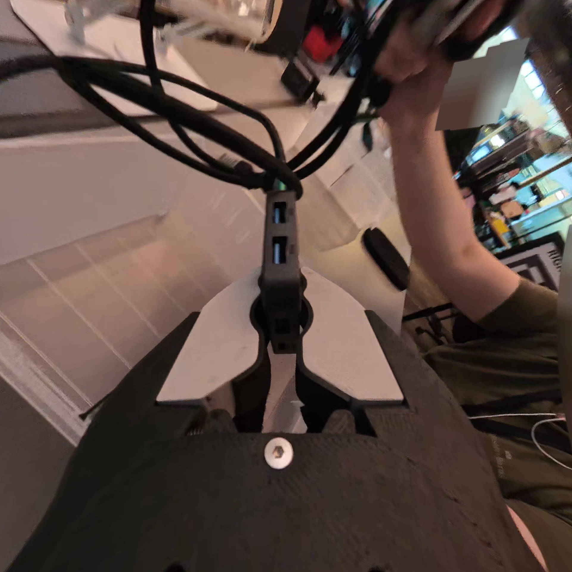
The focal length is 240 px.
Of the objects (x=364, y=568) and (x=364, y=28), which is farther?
(x=364, y=28)

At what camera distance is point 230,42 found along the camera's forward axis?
207.1 cm

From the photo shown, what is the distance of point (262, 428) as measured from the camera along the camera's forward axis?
0.258m

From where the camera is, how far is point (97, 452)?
5.4 centimetres

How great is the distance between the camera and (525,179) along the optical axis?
4.643 meters

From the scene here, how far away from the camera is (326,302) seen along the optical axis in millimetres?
99

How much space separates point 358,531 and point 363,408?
0.025 metres

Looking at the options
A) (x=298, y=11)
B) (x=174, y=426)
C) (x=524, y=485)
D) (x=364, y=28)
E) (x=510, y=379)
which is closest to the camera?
(x=174, y=426)

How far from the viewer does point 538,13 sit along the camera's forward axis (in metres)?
3.933

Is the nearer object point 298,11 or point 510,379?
point 510,379

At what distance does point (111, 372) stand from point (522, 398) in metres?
0.578

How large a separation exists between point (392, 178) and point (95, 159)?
2.385ft

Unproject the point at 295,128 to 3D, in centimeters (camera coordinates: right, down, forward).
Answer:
(2.4, -41.7, 63.7)

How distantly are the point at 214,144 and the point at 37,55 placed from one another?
202 millimetres

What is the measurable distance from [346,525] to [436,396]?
4.0 cm

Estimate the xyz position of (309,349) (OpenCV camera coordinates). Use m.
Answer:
(0.008, 0.021, 0.078)

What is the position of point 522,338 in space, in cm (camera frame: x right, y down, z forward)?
(43.1, 9.6, 43.7)

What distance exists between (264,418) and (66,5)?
533 millimetres

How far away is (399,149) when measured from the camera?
304mm

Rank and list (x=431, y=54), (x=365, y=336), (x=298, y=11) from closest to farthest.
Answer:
1. (x=365, y=336)
2. (x=431, y=54)
3. (x=298, y=11)

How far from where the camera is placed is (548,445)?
1.123ft

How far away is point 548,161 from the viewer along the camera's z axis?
4.819m

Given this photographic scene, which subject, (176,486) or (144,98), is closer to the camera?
(176,486)
